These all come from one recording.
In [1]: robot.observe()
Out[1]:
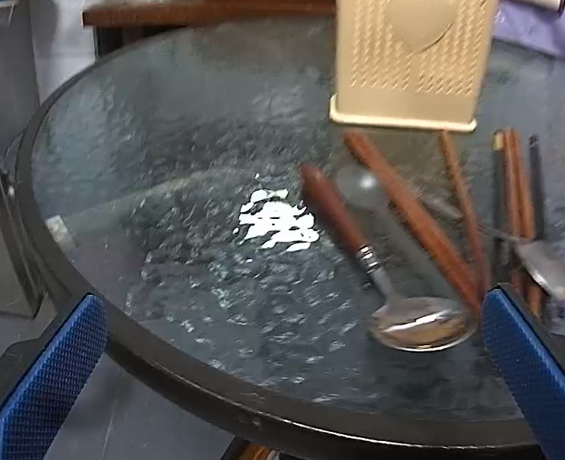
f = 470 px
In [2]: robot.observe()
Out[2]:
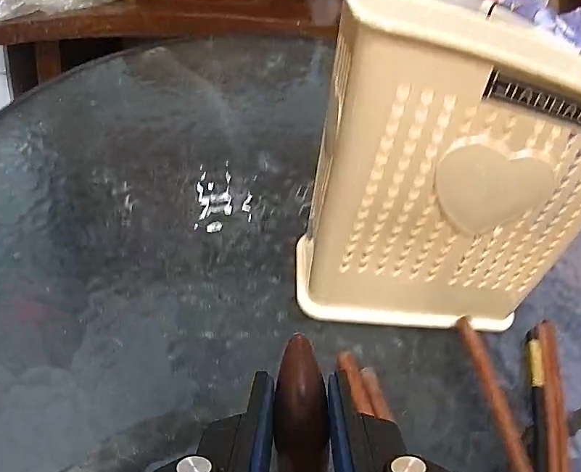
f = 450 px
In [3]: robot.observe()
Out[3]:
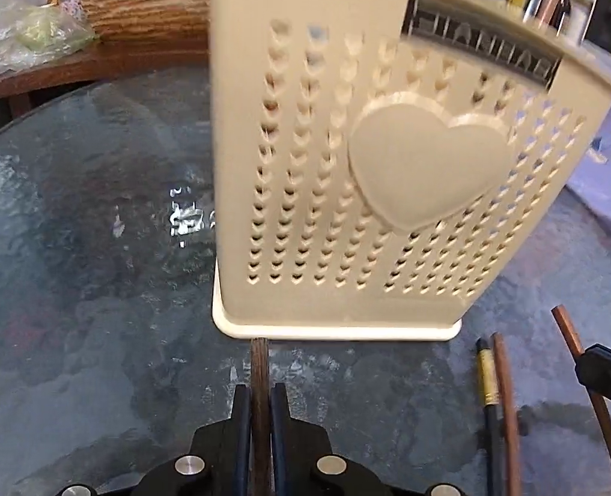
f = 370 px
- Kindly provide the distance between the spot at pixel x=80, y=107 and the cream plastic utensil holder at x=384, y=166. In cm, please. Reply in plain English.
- distance from the spot at pixel x=80, y=107 to the cream plastic utensil holder at x=384, y=166 is roughly 39.0 cm
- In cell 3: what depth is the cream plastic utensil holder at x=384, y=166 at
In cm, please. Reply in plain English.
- The distance between the lens and the cream plastic utensil holder at x=384, y=166 is 10.9 cm.
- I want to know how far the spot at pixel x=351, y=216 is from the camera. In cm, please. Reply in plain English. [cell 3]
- The estimated depth of the spot at pixel x=351, y=216 from the camera is 12.3 cm.
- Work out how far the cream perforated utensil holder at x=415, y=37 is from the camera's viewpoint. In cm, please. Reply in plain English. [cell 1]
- The estimated depth of the cream perforated utensil holder at x=415, y=37 from the camera is 34.4 cm.
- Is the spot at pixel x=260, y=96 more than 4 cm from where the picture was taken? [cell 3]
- Yes.
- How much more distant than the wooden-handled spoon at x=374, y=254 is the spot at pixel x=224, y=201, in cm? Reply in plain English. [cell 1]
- Depth-wise, the spot at pixel x=224, y=201 exceeds the wooden-handled spoon at x=374, y=254 by 5.4 cm.
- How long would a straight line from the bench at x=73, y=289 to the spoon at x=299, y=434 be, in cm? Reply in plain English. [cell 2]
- The estimated distance from the spoon at x=299, y=434 to the bench at x=73, y=289 is 17.4 cm.
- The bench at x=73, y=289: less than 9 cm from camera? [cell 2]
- No.
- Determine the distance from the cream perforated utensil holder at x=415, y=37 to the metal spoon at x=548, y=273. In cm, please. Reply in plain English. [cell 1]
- The real-world distance between the cream perforated utensil holder at x=415, y=37 and the metal spoon at x=548, y=273 is approximately 22.1 cm.
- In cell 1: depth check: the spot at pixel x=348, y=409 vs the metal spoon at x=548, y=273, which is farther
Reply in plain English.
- Of the spot at pixel x=348, y=409 and the metal spoon at x=548, y=273, the more distant from the viewpoint is the metal spoon at x=548, y=273.
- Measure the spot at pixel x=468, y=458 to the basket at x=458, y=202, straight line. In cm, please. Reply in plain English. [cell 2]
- As the crow flies, the spot at pixel x=468, y=458 to the basket at x=458, y=202 is 12.4 cm.
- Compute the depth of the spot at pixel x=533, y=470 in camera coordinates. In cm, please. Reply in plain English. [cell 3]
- The spot at pixel x=533, y=470 appears at a camera distance of 13.9 cm.
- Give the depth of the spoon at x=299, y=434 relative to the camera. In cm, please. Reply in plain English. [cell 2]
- The camera sees the spoon at x=299, y=434 at a depth of 10.8 cm.
